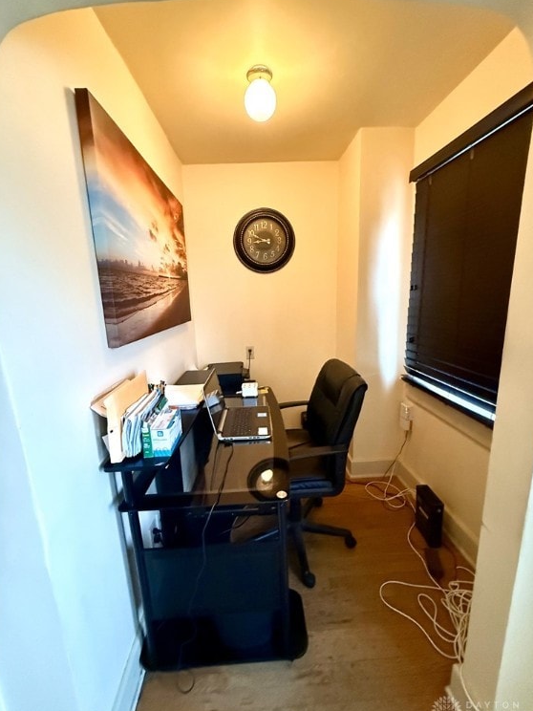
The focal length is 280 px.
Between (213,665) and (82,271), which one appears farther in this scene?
(213,665)

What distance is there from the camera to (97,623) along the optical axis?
87 cm

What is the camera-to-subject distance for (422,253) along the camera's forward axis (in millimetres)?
1844

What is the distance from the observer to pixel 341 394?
4.72 feet

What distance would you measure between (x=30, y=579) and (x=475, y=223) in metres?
2.15

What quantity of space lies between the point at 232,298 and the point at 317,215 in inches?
38.8

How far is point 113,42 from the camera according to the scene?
1.12 metres

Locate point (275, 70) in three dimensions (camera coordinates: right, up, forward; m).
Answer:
(0.04, 1.32, 1.30)

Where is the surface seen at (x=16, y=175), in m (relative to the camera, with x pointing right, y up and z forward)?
(-0.58, 0.41, 0.64)

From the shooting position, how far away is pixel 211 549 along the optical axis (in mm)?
1075

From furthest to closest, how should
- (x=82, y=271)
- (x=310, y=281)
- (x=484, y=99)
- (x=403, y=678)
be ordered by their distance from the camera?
(x=310, y=281) > (x=484, y=99) > (x=403, y=678) > (x=82, y=271)

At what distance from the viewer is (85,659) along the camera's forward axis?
806 millimetres

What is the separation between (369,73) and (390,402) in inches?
76.9

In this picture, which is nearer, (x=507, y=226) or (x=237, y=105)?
(x=507, y=226)

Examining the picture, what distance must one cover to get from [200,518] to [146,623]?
438mm

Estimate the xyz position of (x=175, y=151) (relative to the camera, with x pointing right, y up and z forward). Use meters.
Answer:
(-0.66, 1.47, 2.01)

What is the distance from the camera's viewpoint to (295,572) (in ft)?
4.89

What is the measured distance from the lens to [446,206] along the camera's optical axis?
63.4 inches

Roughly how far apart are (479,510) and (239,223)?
8.06 feet

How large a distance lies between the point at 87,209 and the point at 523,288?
1.29 metres

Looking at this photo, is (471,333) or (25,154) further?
(471,333)

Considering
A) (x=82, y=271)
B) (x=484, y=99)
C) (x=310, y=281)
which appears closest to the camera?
(x=82, y=271)

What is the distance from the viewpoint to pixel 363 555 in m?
1.57
